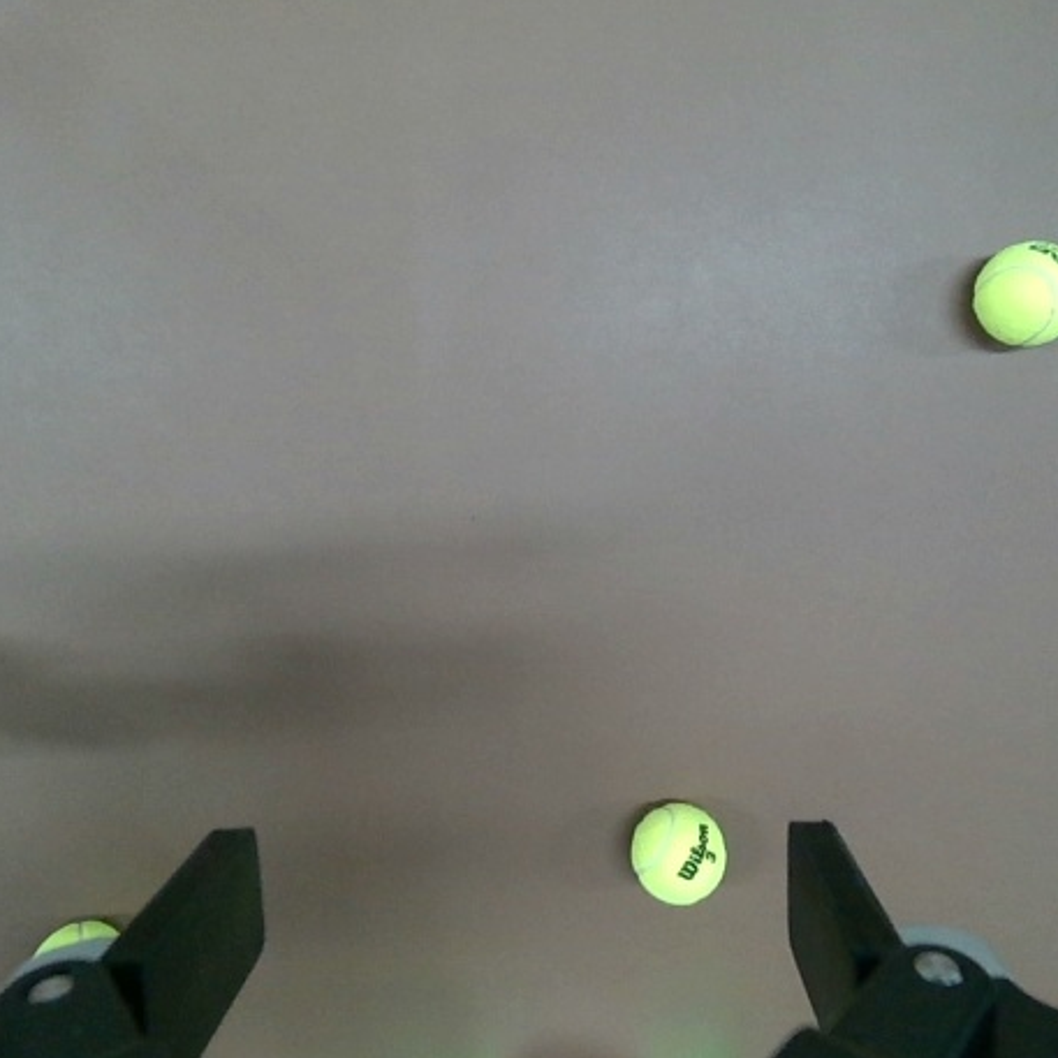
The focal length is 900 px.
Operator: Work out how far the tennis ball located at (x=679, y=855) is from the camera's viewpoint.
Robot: 62.1 cm
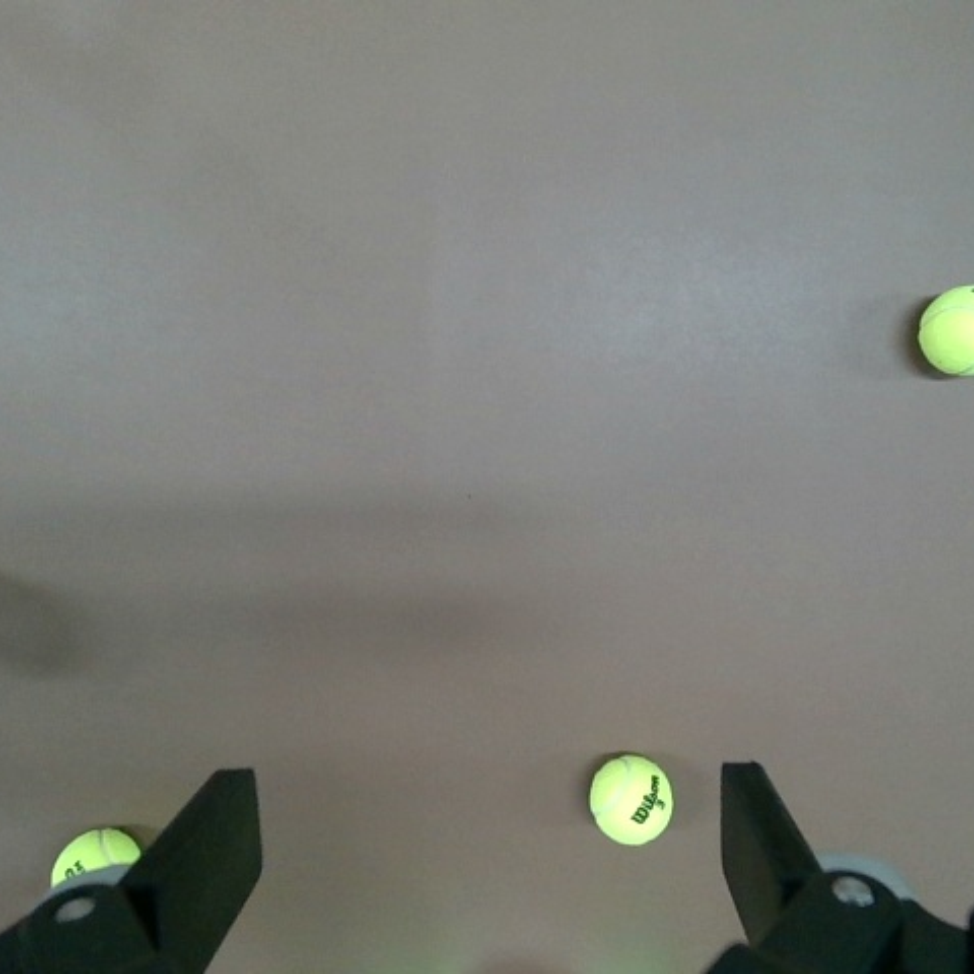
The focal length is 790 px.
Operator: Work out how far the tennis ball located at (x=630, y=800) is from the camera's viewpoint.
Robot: 62.1 cm
